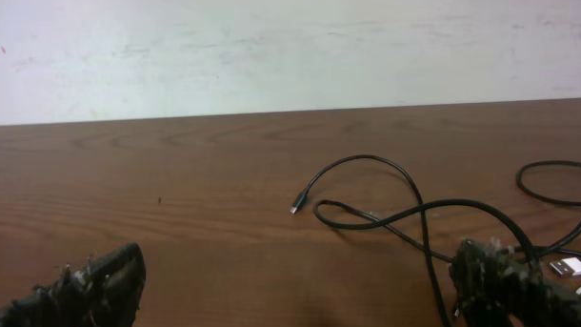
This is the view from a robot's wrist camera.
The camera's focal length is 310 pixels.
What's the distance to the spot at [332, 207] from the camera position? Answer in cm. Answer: Its depth is about 37.2 centimetres.
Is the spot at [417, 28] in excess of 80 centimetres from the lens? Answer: No.
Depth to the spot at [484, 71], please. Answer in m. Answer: Roughly 0.543 metres from the viewpoint.
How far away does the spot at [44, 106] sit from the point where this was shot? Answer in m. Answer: About 0.681 metres from the camera.
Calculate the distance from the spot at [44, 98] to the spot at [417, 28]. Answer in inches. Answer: Just about 30.6 inches.
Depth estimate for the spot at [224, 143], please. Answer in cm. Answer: It's roughly 53.5 centimetres from the lens.
